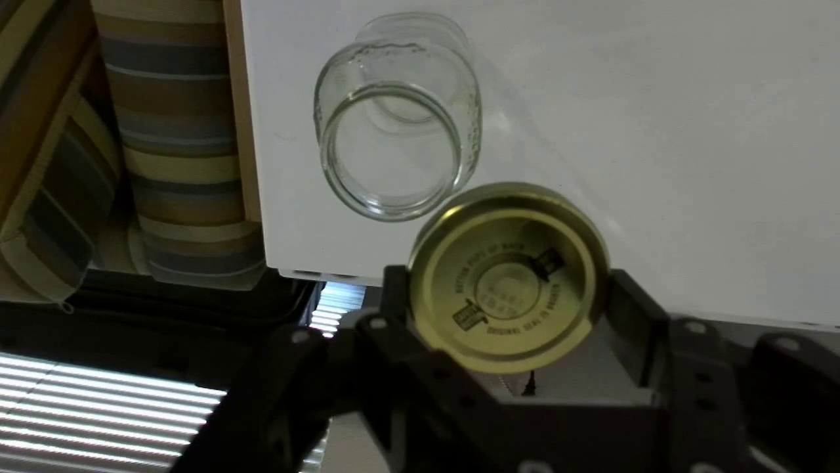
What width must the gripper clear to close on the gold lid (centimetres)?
6.2 centimeters
